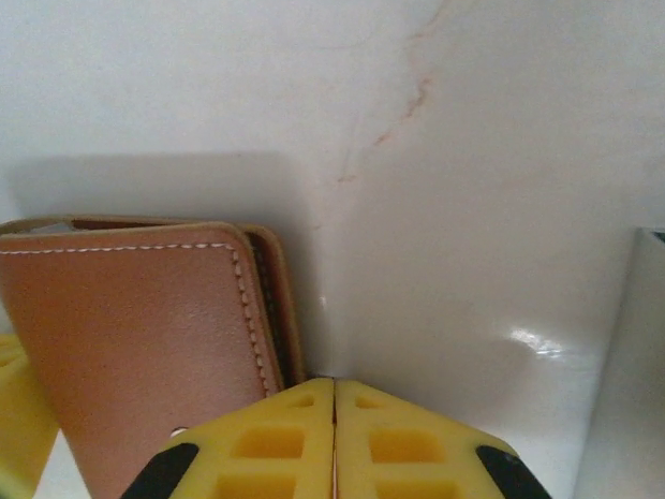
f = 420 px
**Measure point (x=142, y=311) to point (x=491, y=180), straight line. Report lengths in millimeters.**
Roughly 72 mm in a straight line.

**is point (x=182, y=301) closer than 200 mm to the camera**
Yep.

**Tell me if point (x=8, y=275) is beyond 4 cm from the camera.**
Yep.

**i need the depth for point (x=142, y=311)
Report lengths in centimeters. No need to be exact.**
Its depth is about 9 cm.

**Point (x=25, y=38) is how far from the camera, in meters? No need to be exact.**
Point (x=25, y=38) sits about 0.09 m away.

